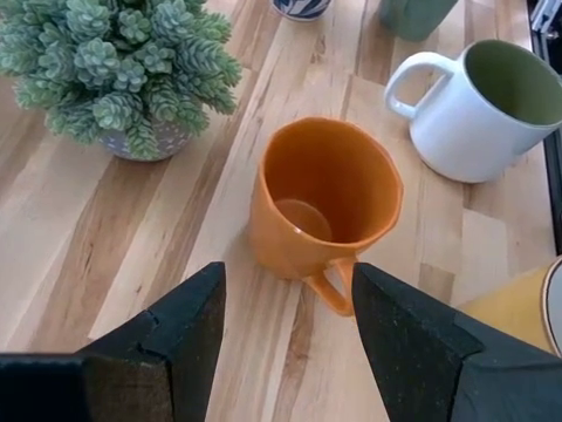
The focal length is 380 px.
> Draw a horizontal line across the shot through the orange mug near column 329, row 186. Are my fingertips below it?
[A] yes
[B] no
A
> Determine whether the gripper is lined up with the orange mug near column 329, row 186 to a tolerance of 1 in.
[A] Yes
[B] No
B
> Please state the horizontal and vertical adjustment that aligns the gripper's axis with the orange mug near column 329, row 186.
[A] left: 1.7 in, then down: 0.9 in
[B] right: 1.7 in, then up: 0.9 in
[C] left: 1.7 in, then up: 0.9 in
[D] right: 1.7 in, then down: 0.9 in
D
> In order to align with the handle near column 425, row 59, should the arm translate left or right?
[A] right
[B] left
A
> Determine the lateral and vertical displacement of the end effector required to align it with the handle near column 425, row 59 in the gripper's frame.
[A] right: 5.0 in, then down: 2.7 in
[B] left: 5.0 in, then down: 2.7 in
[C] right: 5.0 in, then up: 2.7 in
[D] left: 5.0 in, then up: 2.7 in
C
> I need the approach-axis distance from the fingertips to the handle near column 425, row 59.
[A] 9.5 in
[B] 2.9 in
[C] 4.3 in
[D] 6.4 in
A
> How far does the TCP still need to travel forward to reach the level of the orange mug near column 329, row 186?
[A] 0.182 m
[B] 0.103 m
A
